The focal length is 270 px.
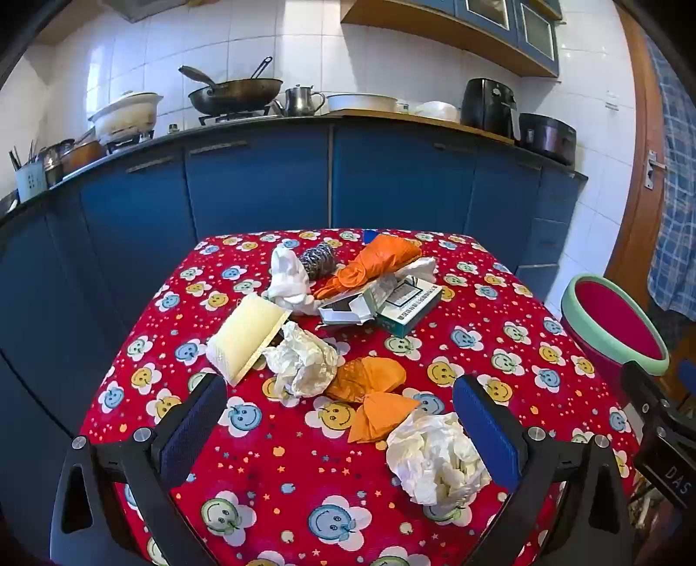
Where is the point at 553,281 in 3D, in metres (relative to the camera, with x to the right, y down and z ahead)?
(1.168, -0.090, 1.146)

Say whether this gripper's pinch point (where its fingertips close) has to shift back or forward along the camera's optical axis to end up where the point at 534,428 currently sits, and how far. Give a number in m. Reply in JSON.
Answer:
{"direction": "back", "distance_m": 0.068}

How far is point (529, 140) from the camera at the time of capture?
83.7 centimetres

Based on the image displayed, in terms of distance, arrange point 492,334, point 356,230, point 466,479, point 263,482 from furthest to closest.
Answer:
1. point 356,230
2. point 492,334
3. point 263,482
4. point 466,479

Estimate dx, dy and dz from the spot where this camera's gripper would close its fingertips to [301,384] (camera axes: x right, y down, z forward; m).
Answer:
(-0.029, 0.028, 0.055)

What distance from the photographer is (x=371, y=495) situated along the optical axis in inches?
5.59

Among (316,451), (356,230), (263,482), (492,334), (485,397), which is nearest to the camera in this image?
(485,397)

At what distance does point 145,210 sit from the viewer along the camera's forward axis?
0.559m

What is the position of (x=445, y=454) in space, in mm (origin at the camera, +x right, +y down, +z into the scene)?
(59, 89, 126)

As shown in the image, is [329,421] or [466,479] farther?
[329,421]

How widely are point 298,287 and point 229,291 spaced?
0.113 m

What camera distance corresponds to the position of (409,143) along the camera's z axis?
0.636 metres

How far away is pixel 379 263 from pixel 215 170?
0.551m

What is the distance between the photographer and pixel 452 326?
28.2cm

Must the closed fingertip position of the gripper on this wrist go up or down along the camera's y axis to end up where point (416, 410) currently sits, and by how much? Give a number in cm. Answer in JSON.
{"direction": "down", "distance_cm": 4.0}

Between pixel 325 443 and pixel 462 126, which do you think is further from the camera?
pixel 462 126

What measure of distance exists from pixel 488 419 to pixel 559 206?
1.329 meters

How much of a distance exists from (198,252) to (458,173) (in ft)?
2.450

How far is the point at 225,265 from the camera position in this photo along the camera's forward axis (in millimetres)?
392

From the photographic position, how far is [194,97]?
56.3 centimetres

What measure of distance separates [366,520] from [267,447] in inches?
3.49

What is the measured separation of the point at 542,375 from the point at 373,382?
186 mm

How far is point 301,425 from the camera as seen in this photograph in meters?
0.188

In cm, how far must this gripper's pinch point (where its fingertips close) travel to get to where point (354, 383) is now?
7.6

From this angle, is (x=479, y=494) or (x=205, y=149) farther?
(x=205, y=149)

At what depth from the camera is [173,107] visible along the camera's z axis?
754mm

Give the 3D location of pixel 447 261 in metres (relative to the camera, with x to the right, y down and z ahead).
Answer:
(0.175, -0.060, 0.418)
